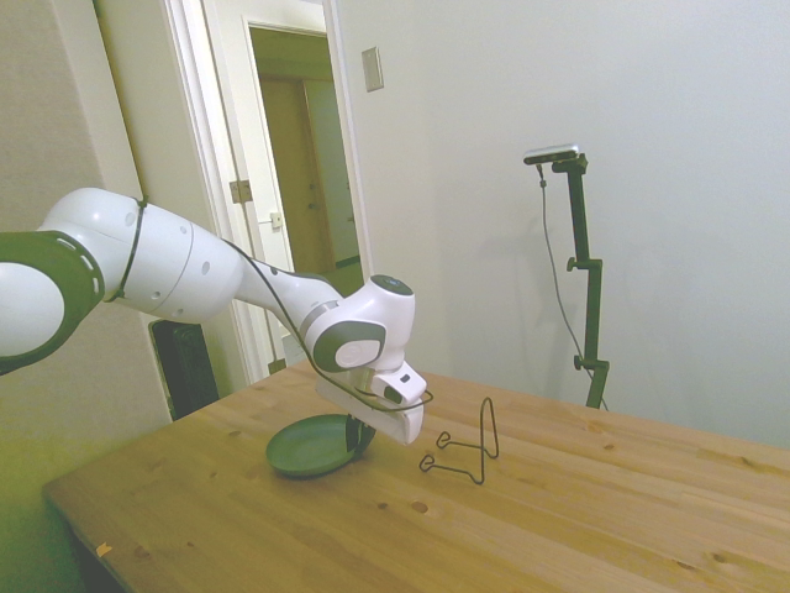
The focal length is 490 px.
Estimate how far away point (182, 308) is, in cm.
50.2
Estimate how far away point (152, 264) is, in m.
0.464
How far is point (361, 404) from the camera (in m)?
0.805
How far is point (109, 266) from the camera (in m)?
0.442
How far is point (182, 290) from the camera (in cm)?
48.9
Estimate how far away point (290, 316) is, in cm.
71.2
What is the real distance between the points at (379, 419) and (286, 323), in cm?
22.0
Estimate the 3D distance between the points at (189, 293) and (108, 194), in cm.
11.6
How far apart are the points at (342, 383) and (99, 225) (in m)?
0.470
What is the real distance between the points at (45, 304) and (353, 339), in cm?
36.3
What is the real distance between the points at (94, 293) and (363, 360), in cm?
35.6
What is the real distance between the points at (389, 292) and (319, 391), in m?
0.262
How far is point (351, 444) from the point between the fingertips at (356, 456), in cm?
3.4
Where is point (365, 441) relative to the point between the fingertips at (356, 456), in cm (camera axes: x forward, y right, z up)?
-4.0, 2.0, 3.8
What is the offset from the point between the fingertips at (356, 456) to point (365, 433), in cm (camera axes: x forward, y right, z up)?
-4.5, 2.0, 5.5
